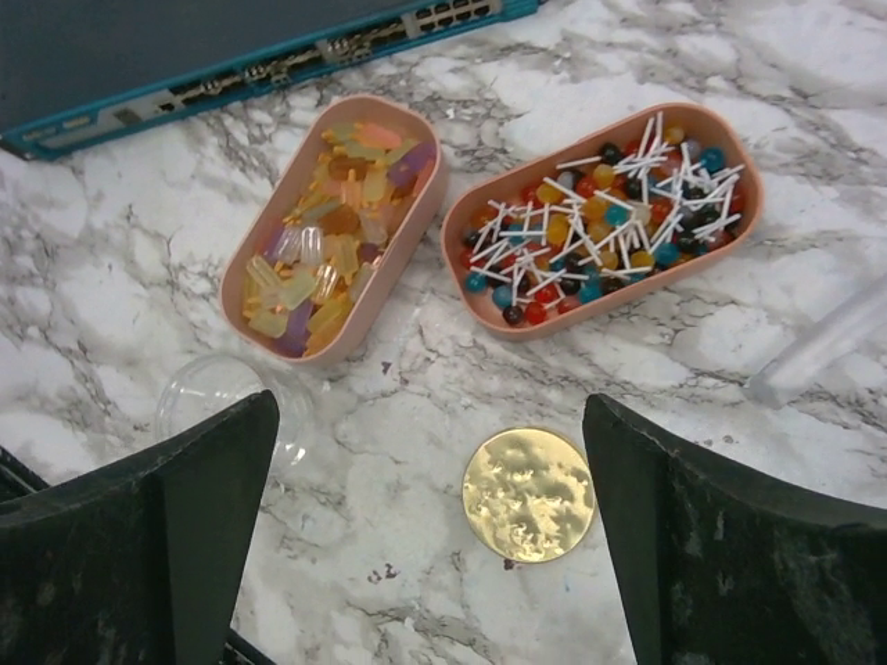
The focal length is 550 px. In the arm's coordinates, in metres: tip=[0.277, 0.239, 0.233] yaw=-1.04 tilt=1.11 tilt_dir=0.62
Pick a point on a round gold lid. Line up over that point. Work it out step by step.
Round gold lid: pixel (528, 492)
Going straight down, the gripper lands at: (501, 438)
Error right in the picture ≈ 0.015 m
Error up in the picture ≈ -0.033 m
Picture right, in the arm's axes = (cos(yaw), sin(yaw)) = (cos(-1.04), sin(-1.04)) = (0.506, -0.862)
Picture up, in the arm's axes = (-sin(yaw), cos(yaw)) = (0.862, 0.506)
Move = error right × picture right + error up × picture up = 0.015 × (0.506, -0.862) + (-0.033) × (0.862, 0.506) = (-0.021, -0.030) m
Goal = tip + move = (0.277, 0.239) + (-0.021, -0.030) = (0.256, 0.209) m
Length of the move = √((-0.021)² + (-0.030)²) = 0.037 m
Lined up to begin with (within 0.02 m)? 0.037 ≥ 0.02, so no
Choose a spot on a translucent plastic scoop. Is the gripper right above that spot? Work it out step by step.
Translucent plastic scoop: pixel (861, 315)
Going straight down, the gripper lands at: (501, 438)
Error right in the picture ≈ 0.218 m
Error up in the picture ≈ 0.067 m
Picture right, in the arm's axes = (cos(yaw), sin(yaw)) = (cos(-1.04), sin(-1.04)) = (0.506, -0.862)
Picture up, in the arm's axes = (-sin(yaw), cos(yaw)) = (0.862, 0.506)
Move = error right × picture right + error up × picture up = 0.218 × (0.506, -0.862) + 0.067 × (0.862, 0.506) = (0.168, -0.154) m
Goal = tip + move = (0.277, 0.239) + (0.168, -0.154) = (0.445, 0.085) m
Length of the move = √(0.168² + (-0.154)²) = 0.228 m
Lined up (within 0.02 m)? 0.228 ≥ 0.02, so no
